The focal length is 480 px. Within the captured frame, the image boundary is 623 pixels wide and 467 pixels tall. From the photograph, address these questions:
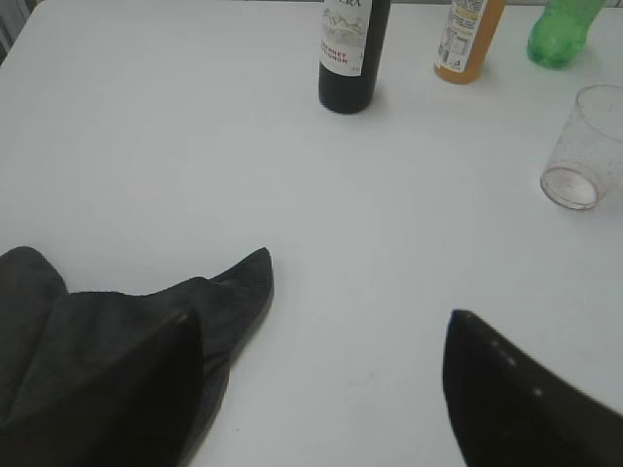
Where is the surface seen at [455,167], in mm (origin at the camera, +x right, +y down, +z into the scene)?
(130, -48, 441)

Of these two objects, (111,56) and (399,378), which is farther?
(111,56)

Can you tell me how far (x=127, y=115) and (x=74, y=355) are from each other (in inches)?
9.25

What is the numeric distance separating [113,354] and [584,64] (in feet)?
1.977

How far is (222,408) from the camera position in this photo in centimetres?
28.3

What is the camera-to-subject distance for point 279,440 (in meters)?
0.277

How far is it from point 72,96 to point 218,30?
0.595ft

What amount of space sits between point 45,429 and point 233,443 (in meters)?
0.225

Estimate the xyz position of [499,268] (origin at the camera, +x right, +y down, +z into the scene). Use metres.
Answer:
(0.144, 0.037, 0.373)

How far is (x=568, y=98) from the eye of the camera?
535mm

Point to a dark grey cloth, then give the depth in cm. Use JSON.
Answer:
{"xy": [108, 321], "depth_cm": 29.7}

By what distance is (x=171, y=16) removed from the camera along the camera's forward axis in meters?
0.551

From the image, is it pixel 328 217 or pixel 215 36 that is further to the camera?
pixel 215 36

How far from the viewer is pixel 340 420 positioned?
11.31 inches

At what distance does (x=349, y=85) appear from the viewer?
444 millimetres

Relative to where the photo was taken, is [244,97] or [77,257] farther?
[244,97]

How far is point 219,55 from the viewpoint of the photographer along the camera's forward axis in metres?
0.514

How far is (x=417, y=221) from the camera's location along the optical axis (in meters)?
0.394
